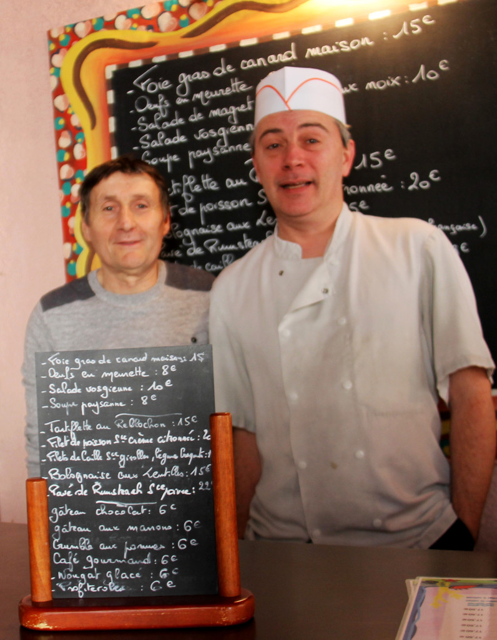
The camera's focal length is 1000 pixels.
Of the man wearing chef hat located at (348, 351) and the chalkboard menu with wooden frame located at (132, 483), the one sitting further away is the man wearing chef hat.
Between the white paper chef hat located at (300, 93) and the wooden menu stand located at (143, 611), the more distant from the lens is the white paper chef hat.
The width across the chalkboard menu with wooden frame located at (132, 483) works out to 0.25 meters.
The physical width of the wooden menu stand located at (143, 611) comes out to 0.28 meters.
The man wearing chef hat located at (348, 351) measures 0.46 meters across.
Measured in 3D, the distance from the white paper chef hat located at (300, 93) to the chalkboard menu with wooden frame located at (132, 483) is 0.83 meters.
